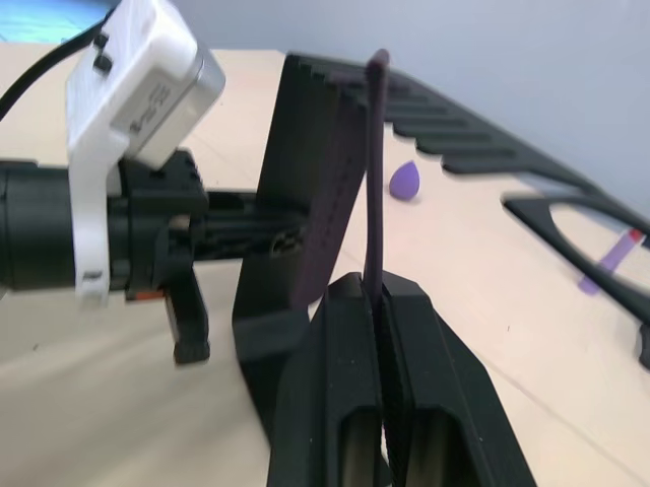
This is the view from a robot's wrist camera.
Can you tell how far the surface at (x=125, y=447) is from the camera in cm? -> 18.1 centimetres
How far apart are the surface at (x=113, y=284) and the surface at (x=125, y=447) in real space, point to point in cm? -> 8.7 centimetres
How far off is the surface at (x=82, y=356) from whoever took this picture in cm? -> 21.0 centimetres
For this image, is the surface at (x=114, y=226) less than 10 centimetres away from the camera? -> No
